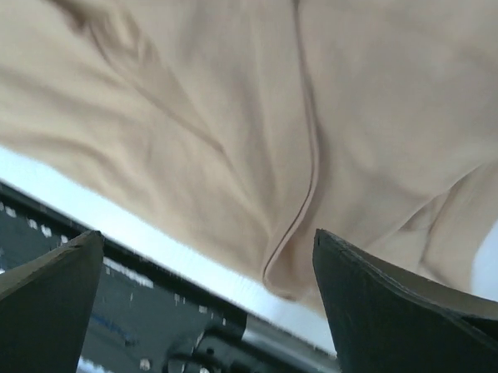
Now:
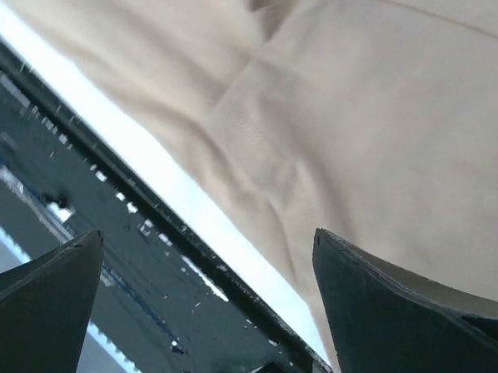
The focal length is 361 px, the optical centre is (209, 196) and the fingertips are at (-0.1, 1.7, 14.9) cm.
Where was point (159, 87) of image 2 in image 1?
[33, 120]
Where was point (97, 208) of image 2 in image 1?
[18, 242]
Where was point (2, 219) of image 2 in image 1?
out of view
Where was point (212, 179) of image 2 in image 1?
[109, 187]
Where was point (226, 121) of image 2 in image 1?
[104, 132]
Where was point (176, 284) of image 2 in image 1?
[107, 287]
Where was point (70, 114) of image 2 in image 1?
out of view
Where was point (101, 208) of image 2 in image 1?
[22, 240]
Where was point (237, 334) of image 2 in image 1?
[172, 312]
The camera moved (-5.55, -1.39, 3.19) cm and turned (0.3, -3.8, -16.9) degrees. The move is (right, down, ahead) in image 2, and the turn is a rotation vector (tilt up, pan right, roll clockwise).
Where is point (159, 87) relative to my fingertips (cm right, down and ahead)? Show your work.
Match in image 1: (33, 120)
Lens distortion: small
Corrected for the turn = (33, 120) rotated by (-0.3, 3.8, 16.9) degrees = (90, 81)
Disparity in x = 90 − 159 = -69 px
Pixels from centre = 90 − 209 = -119 px
Depth = (focal length × move right − pixels from centre × move ahead) / disparity = (361 × (-5.55) − (-119) × 3.19) / (-69) = (-2003.55 − (-379.61)) / (-69) = -1623.94 / (-69) = 23.5 cm
Right of the camera = (x − centre x) × depth / focal length = (159 − 209) × 23.5 / 361 = -3.3 cm
Down from the camera = (y − centre y) × depth / focal length = (87 − 196) × 23.5 / 361 = -7.1 cm
From the fingertips = (right, down, depth) − fingertips = (-3.3, -7.1, 23.5) − (-0.1, 1.7, 14.9) = (-3.2, -8.8, 8.6) cm
Would the fingertips close on that exact spot? no
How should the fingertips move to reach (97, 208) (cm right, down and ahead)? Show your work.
Match in image 1: (18, 242)
Lens distortion: small
Corrected for the turn = (18, 242) rotated by (-0.3, 3.8, 16.9) degrees = (42, 190)
Disparity in x = 42 − 97 = -55 px
Pixels from centre = 42 − 209 = -167 px
Depth = (focal length × move right − pixels from centre × move ahead) / disparity = (361 × (-5.55) − (-167) × 3.19) / (-55) = (-2003.55 − (-532.73)) / (-55) = -1470.82 / (-55) = 26.7 cm
Right of the camera = (x − centre x) × depth / focal length = (97 − 209) × 26.7 / 361 = -8.3 cm
Down from the camera = (y − centre y) × depth / focal length = (208 − 196) × 26.7 / 361 = 0.9 cm
From the fingertips = (right, down, depth) − fingertips = (-8.3, 0.9, 26.7) − (-0.1, 1.7, 14.9) = (-8.2, -0.8, 11.8) cm
Would the fingertips close on that exact spot? no
